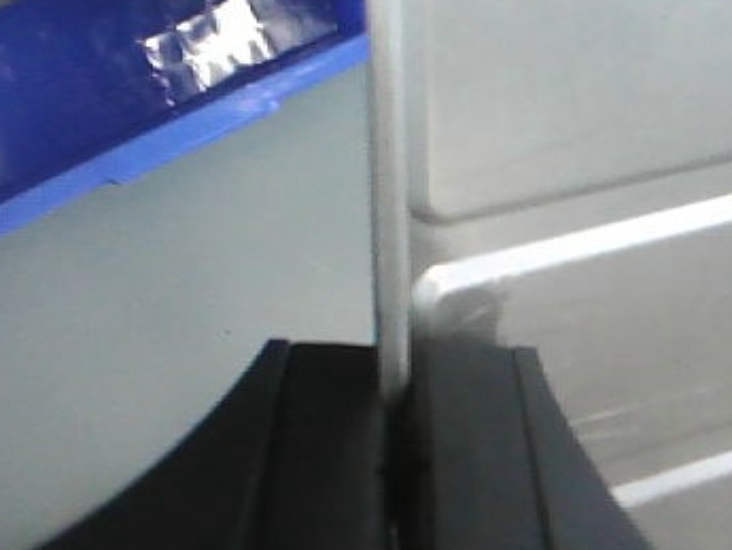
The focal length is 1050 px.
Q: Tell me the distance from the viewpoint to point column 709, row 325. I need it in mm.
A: 150 mm
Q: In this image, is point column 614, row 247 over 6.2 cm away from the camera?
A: yep
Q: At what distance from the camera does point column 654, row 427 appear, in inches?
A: 6.2 in
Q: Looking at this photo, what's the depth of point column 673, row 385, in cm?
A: 15.3 cm
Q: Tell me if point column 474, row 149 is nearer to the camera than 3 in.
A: nope
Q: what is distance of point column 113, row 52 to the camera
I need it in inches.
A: 34.0 in
